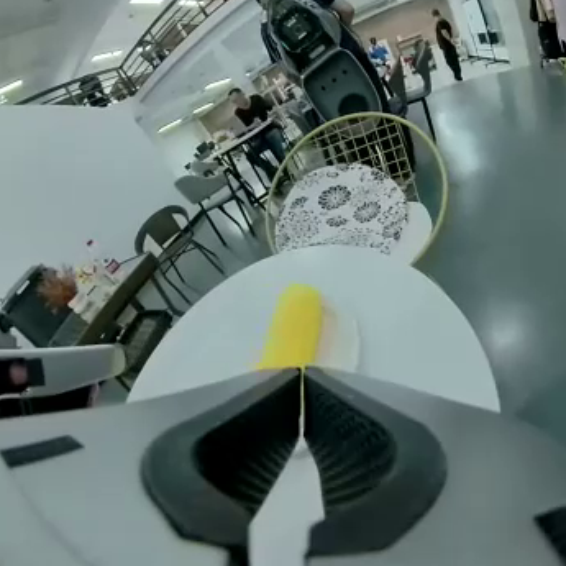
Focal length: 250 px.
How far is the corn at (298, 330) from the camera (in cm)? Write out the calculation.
Real size ~ 5.1 cm
Edge pixels: (271, 323), (320, 337)
Apparent size = sqrt((320 - 271)**2 + (337 - 323)**2) = 51 px
Depth = focal length * real size / apparent size = 250 * 5.1 / 51 = 25.0 cm
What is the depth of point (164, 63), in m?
3.736
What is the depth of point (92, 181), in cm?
232.7
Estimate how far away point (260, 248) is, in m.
2.116
